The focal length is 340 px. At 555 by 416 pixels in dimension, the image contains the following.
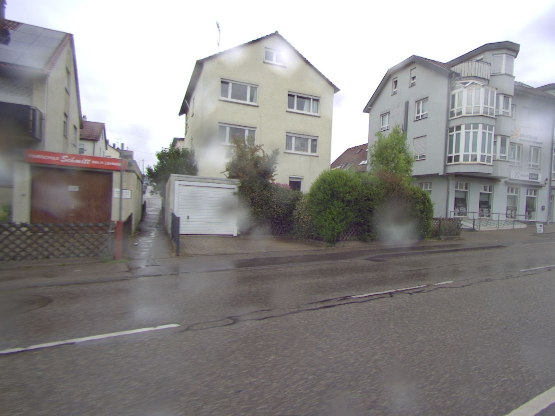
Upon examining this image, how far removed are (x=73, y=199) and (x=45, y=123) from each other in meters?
6.04

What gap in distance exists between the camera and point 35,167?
481 inches

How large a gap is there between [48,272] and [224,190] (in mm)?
7628

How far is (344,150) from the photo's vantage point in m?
66.8

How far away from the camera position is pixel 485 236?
54.0ft

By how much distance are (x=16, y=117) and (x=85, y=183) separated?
4786 mm

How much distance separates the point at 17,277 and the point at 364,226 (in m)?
10.6

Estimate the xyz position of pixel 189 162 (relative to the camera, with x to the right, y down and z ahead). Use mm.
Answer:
(-5644, -2834, 22406)

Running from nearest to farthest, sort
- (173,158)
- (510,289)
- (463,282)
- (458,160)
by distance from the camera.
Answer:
(510,289) → (463,282) → (173,158) → (458,160)

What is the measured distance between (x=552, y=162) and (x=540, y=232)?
12.5m

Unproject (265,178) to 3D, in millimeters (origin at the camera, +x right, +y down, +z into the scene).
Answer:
(-549, -1326, 15700)

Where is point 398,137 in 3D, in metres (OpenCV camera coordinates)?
(7.34, -4.13, 20.37)

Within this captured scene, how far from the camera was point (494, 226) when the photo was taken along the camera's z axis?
22.2 m

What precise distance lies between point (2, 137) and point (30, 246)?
28.8 feet

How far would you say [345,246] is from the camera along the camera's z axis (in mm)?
12166

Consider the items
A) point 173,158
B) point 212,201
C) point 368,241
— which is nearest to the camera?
point 368,241

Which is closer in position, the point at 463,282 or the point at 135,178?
the point at 463,282

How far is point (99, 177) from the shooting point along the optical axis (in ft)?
42.8

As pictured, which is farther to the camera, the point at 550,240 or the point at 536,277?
the point at 550,240

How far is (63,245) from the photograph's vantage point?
32.7 ft

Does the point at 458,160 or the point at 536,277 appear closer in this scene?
the point at 536,277

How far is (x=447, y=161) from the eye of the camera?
2284 centimetres

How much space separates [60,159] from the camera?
12.3 metres
